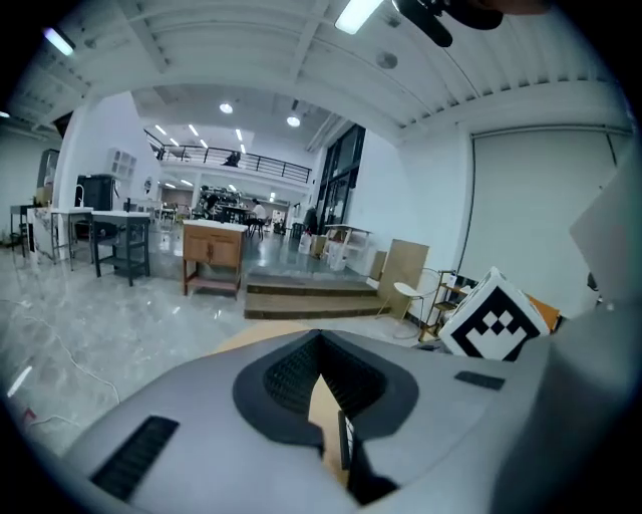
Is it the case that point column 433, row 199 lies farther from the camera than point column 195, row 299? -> Yes
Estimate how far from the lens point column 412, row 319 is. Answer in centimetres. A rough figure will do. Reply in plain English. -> From the viewpoint of this photo, point column 412, row 319 is 174 cm away.
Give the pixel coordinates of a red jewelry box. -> I don't see a red jewelry box.
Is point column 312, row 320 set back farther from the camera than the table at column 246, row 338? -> Yes
